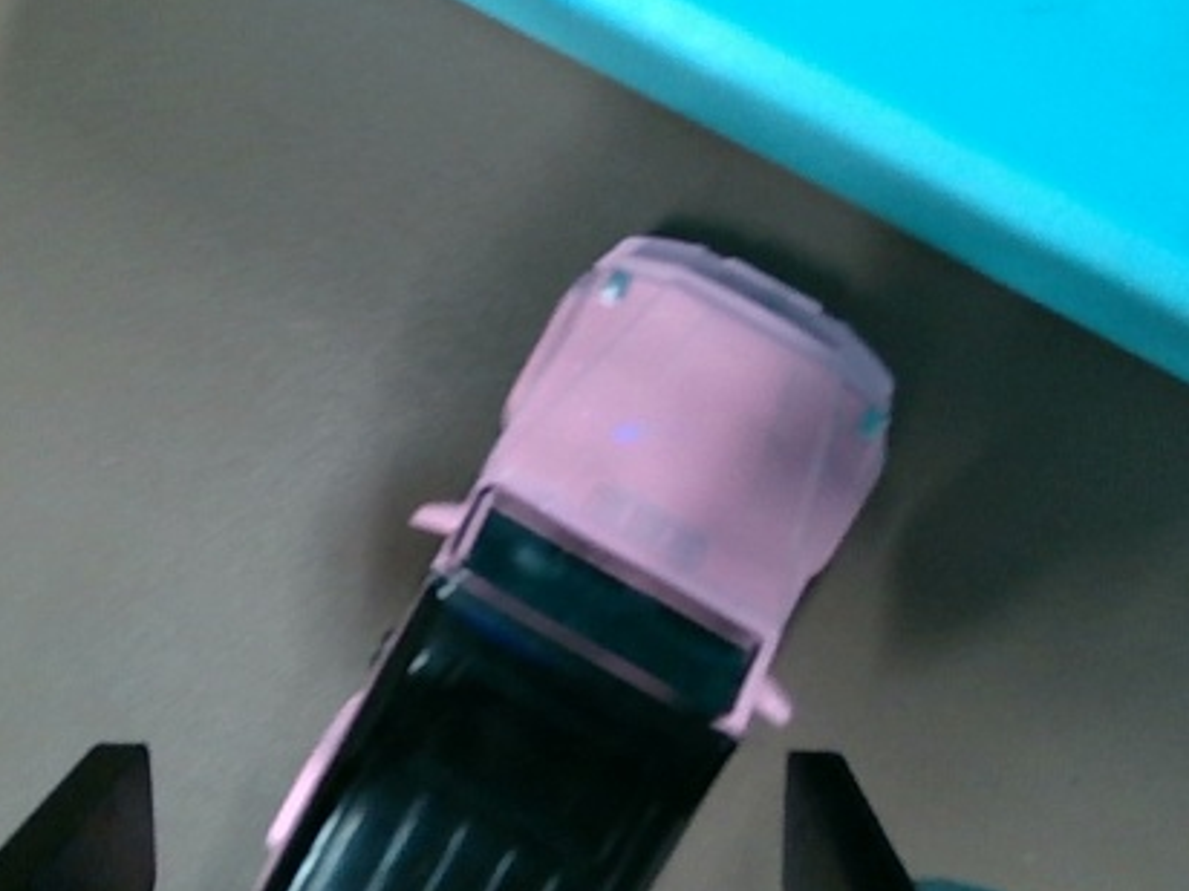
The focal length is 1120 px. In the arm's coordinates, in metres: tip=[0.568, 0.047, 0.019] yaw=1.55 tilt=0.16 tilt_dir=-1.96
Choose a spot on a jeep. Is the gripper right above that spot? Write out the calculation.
Jeep: pixel (679, 451)
Where the gripper would land: (479, 776)
Offset right in the image ≈ 0.031 m
Offset up in the image ≈ 0.053 m
Image right, in the arm's axes = (cos(yaw), sin(yaw)) = (cos(1.55), sin(1.55)) = (0.021, 1.000)
Image up, in the arm's axes = (-sin(yaw), cos(yaw)) = (-1.000, 0.021)
Move = offset right * image right + offset up * image up = 0.031 * (0.021, 1.000) + 0.053 * (-1.000, 0.021) = (-0.052, 0.032) m
New position = tip + move = (0.568, 0.047) + (-0.052, 0.032) = (0.516, 0.079) m
Distance to move = sqrt((-0.052)^2 + 0.032^2) = 0.061 m
Lined up (within 0.02 m)? 0.061 >= 0.02, so no
